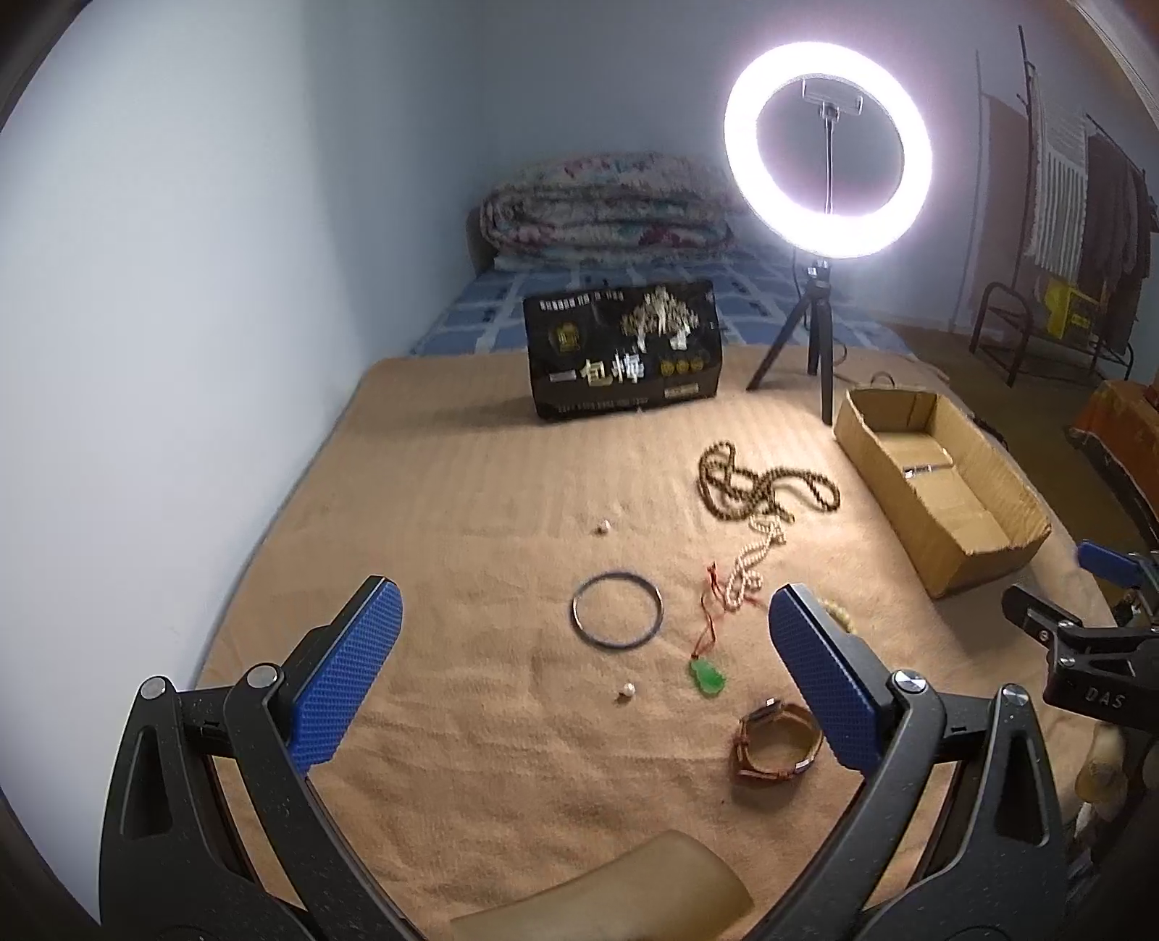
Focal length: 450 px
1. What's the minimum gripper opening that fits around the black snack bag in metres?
0.146
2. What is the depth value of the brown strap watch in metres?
0.231
